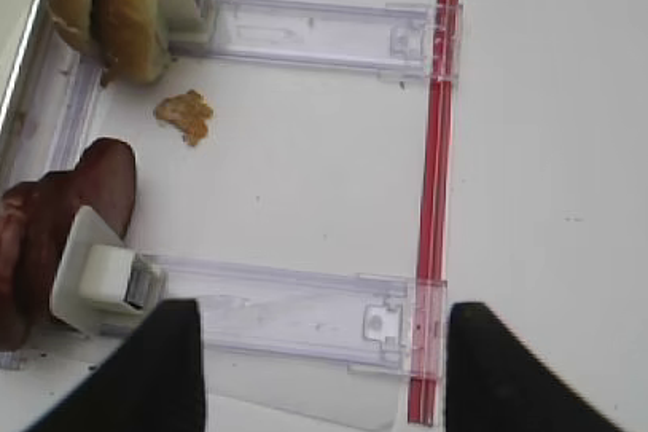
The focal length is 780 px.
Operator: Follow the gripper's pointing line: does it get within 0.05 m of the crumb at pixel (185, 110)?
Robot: no
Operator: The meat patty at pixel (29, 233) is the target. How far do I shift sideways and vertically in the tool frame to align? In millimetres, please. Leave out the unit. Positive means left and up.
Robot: 102, -54
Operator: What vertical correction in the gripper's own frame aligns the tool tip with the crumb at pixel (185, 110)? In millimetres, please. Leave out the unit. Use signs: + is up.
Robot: -40
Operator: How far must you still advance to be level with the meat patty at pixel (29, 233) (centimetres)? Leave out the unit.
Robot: 14.4
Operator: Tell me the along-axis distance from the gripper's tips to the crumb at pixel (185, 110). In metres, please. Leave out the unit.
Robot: 0.234
